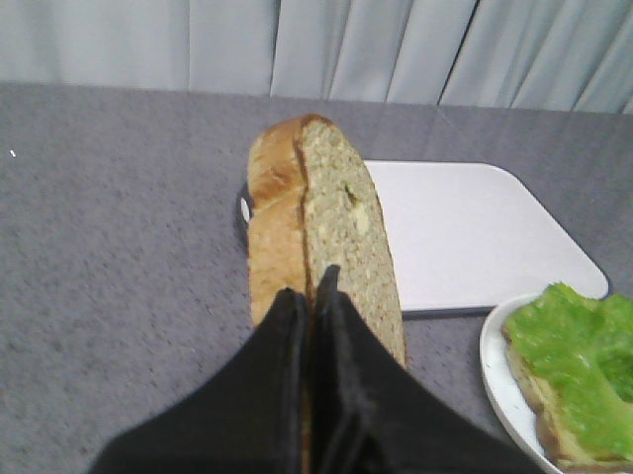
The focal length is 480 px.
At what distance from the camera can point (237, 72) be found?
0.67m

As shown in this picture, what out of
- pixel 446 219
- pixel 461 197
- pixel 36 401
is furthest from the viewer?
pixel 461 197

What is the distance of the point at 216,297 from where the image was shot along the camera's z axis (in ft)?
1.28

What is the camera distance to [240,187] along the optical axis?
0.51 meters

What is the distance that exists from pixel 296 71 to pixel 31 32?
0.33 meters

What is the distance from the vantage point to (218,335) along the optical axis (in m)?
0.36

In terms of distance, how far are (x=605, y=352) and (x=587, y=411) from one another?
57mm

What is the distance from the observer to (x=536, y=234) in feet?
1.73

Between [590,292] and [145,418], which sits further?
[590,292]

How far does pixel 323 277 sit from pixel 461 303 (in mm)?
328

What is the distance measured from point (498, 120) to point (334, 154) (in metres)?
0.69

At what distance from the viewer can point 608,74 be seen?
2.718 ft

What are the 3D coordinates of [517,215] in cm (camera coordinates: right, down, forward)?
(22.6, 0.1, 55.0)

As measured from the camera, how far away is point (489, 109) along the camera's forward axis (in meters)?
0.81

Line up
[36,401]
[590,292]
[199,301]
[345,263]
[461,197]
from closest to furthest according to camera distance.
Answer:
[345,263]
[36,401]
[199,301]
[590,292]
[461,197]

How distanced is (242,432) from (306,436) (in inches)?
1.83

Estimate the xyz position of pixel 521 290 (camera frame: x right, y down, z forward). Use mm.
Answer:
(188, 70, 450)

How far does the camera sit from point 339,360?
0.270ft

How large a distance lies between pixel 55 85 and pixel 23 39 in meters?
0.06

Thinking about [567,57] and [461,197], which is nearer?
[461,197]

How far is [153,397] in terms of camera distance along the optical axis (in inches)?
12.54

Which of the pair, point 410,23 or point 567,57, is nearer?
point 410,23

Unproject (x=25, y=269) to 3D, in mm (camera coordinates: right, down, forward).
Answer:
(-229, 42, 383)
